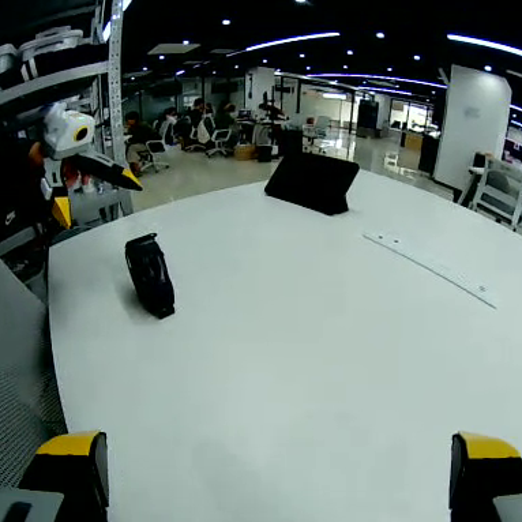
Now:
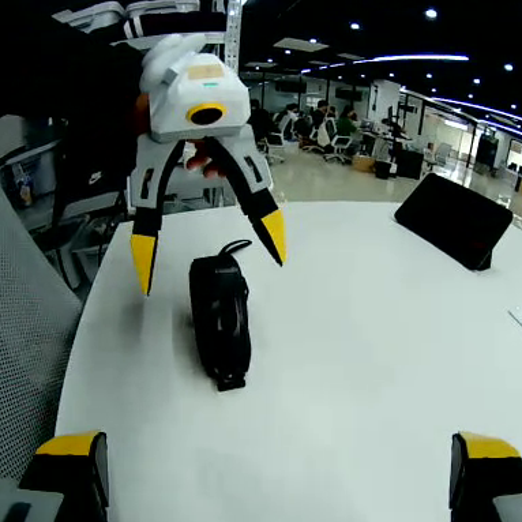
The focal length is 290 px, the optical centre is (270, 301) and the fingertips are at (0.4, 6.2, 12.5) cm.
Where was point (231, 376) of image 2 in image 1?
[165, 306]
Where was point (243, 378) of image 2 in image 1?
[172, 305]
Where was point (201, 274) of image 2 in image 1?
[132, 249]
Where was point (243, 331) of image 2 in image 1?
[166, 276]
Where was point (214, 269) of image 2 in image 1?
[140, 243]
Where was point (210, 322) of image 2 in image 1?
[145, 271]
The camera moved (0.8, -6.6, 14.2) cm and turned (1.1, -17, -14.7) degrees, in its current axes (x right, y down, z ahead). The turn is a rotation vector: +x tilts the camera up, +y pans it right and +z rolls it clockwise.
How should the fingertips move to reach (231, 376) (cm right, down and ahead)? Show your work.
Same point in image 1: (165, 306)
Lens distortion: small
Without the rotation = (165, 306) rotated by (-1.1, 17, 14.7) degrees = (256, 296)
Parallax in y = 296 − 376 = -80 px
Pixels from centre = 296 − 301 = -5 px
Depth = (focal length × move down − pixels from centre × move ahead) ÷ parallax = (290 × (-6.6) − (-5) × 14.2) ÷ (-80) = (-1914 − (-71)) ÷ (-80) = -1843 ÷ (-80) = 23.0 cm
Right of the camera ≈ -3.2 cm
Down from the camera ≈ 6.1 cm
From the fingertips = (right, down, depth) − fingertips = (-3.2, 6.1, 23.0) − (0.4, 6.2, 12.5) = (-3.6, -0.1, 10.5) cm
If I closed now, would that point be between the fingertips? no
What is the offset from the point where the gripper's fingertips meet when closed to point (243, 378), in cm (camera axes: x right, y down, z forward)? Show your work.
Same point in image 1: (172, 305)
Lens distortion: small
Without the rotation = (172, 305) rotated by (-1.1, 17, 14.7) degrees = (262, 297)
Parallax in y = 297 − 378 = -81 px
Pixels from centre = 297 − 301 = -4 px
Depth = (focal length × move down − pixels from centre × move ahead) ÷ parallax = (290 × (-6.6) − (-4) × 14.2) ÷ (-81) = (-1914 − (-56.8)) ÷ (-81) = -1857.2 ÷ (-81) = 22.9 cm
Right of the camera ≈ -2.2 cm
Down from the camera ≈ 6.2 cm
From the fingertips = (right, down, depth) − fingertips = (-2.2, 6.2, 22.9) − (0.4, 6.2, 12.5) = (-2.6, 0.0, 10.4) cm
If I closed now, would that point be between the fingertips? no
